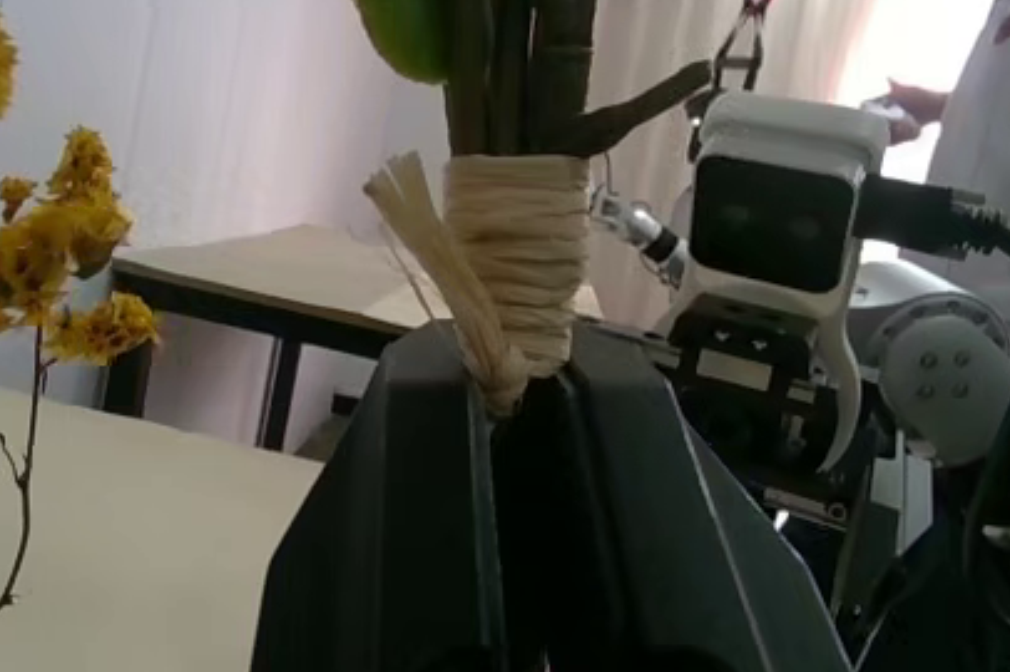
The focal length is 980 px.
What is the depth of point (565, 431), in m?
0.072
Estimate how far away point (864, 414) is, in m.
0.292
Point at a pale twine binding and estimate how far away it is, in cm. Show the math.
Pixel: (506, 260)
Endpoints: (476, 158), (476, 379)
Apparent size = 379 - 158 = 221 px
Real size ~ 2.0 cm
Depth = focal length * real size / apparent size = 980 * 2.0 / 221 = 8.9 cm
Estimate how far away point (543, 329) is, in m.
0.083
